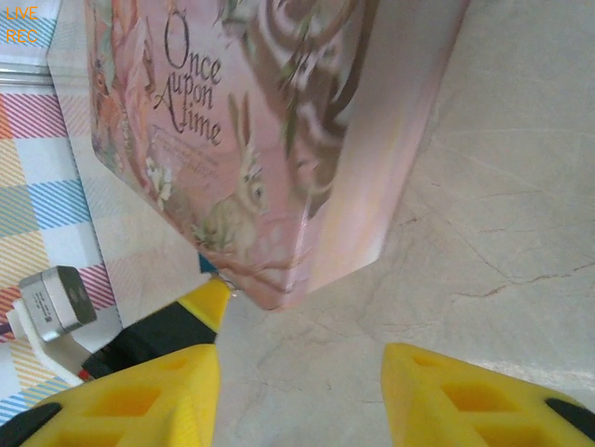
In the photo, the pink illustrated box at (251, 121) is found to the left of the gripper.
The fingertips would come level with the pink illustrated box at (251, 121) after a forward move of 9.3 cm.
